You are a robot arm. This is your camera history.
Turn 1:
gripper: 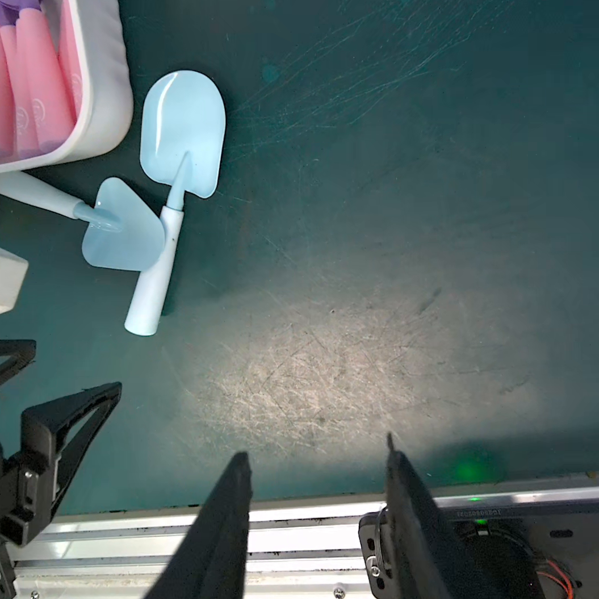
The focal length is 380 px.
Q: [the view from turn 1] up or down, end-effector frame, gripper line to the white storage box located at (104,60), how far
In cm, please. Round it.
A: 9 up
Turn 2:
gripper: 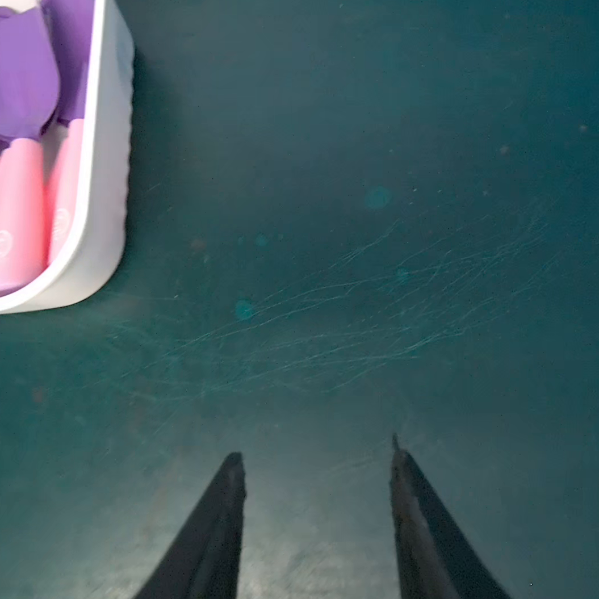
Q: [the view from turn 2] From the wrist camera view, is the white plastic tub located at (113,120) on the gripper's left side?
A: Yes.
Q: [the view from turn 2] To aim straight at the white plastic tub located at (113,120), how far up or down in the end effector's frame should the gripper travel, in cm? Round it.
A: 6 up
